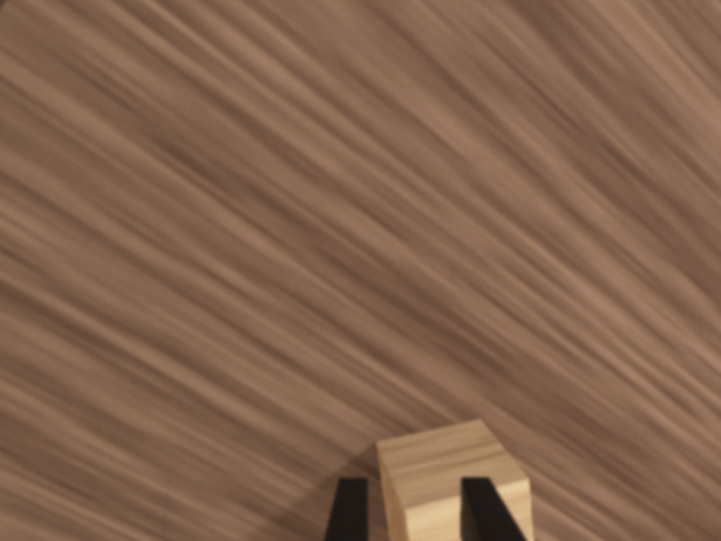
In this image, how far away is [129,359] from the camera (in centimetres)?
15.3

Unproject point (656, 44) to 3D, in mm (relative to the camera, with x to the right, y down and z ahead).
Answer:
(84, -64, 160)

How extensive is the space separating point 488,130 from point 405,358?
0.069 m

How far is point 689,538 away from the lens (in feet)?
0.670

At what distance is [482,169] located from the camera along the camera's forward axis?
0.522ft

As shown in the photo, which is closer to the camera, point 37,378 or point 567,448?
point 37,378

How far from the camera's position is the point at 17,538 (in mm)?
158

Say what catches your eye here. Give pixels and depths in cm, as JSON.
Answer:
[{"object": "cube", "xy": [433, 502], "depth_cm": 14.2}]

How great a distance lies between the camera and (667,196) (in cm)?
17.2

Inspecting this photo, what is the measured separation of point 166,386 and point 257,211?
0.054m

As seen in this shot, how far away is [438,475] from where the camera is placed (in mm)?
152

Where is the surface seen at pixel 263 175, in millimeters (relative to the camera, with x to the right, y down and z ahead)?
(-25, -25, 148)

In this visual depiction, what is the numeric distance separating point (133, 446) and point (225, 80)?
3.99 inches

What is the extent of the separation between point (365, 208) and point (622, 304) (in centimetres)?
8.8

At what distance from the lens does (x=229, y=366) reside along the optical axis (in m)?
0.158

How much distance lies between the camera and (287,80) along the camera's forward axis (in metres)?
0.144
